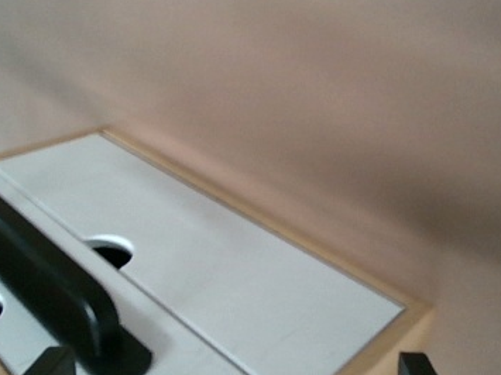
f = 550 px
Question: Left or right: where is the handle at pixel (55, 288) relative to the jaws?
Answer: left

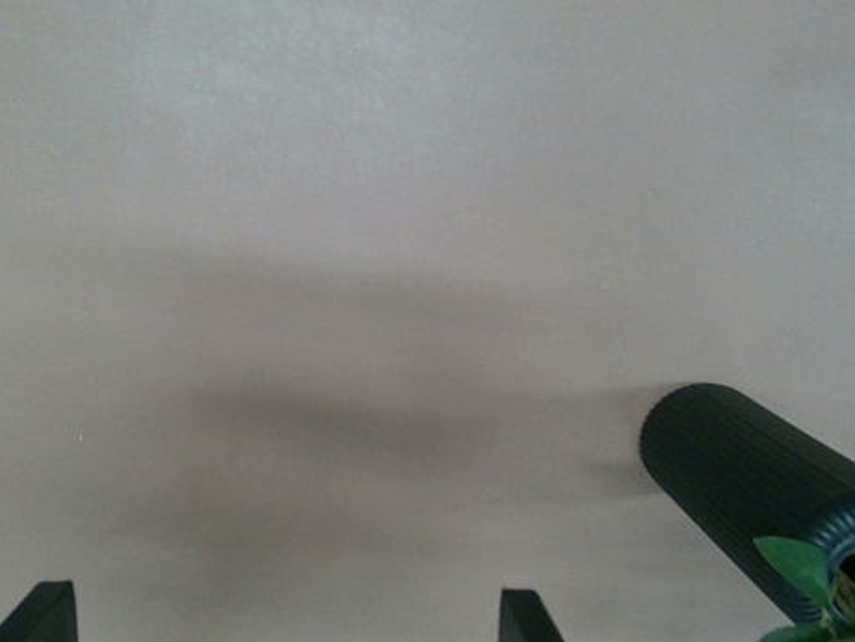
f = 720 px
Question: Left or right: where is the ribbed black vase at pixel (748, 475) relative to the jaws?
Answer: right

